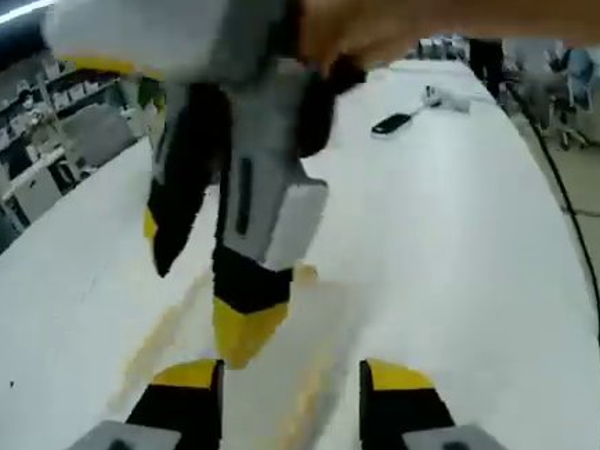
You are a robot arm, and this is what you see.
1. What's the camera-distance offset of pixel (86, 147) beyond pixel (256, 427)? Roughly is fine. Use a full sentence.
Pixel (86, 147) is farther from the camera than pixel (256, 427) by 69in.
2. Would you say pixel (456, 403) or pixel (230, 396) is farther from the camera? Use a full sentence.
Of pixel (456, 403) and pixel (230, 396), the one sitting further away is pixel (230, 396).
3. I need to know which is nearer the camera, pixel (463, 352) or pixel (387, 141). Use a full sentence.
Looking at pixel (463, 352) and pixel (387, 141), the camera sits closer to pixel (463, 352).
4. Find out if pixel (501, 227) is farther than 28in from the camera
no
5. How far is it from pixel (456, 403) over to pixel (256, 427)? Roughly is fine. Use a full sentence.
Pixel (456, 403) and pixel (256, 427) are 6in apart.
